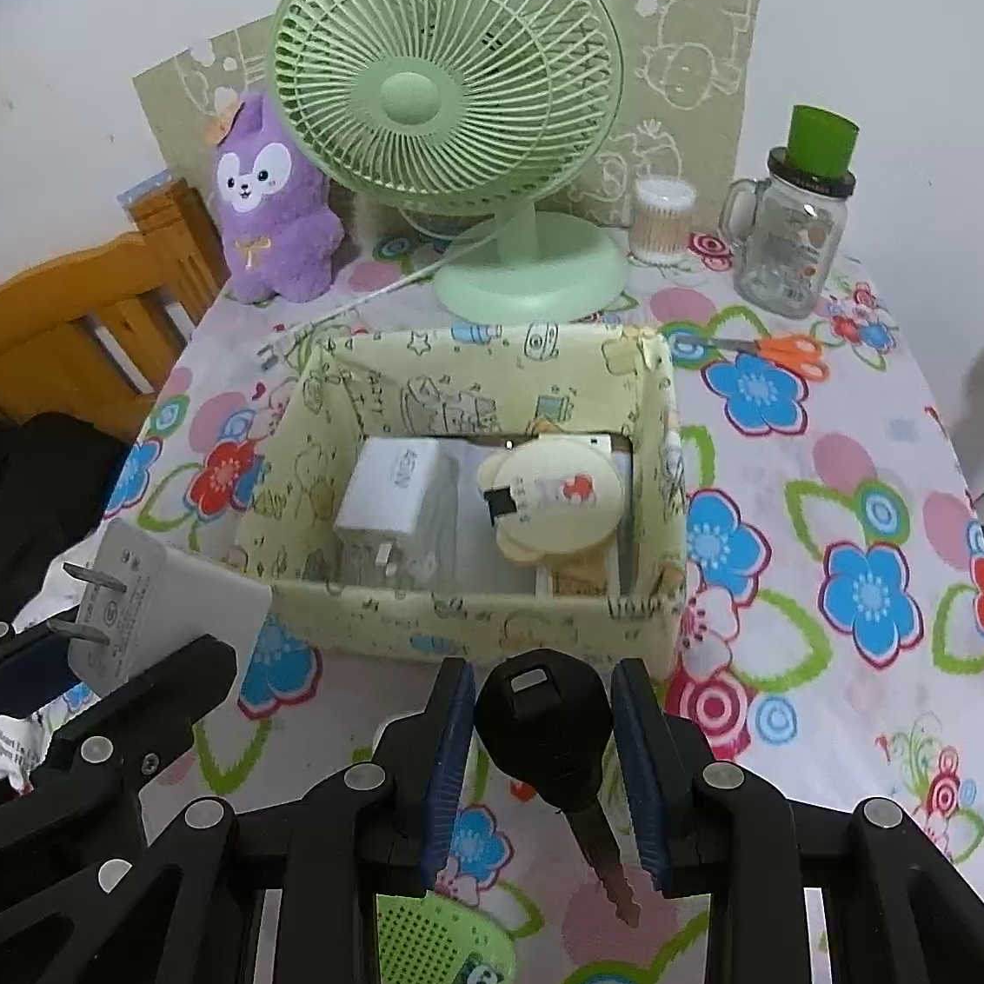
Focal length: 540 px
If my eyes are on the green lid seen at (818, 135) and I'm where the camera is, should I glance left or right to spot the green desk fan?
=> left
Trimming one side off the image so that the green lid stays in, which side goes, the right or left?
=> left
